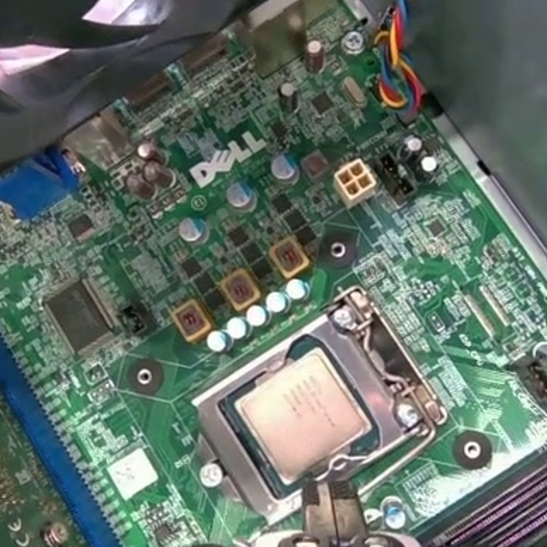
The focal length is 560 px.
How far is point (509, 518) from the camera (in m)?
0.167
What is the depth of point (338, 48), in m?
0.190
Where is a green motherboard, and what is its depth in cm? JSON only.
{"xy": [286, 231], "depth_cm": 18.5}
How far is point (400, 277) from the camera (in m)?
0.181
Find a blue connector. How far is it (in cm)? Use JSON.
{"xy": [45, 179], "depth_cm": 17.7}
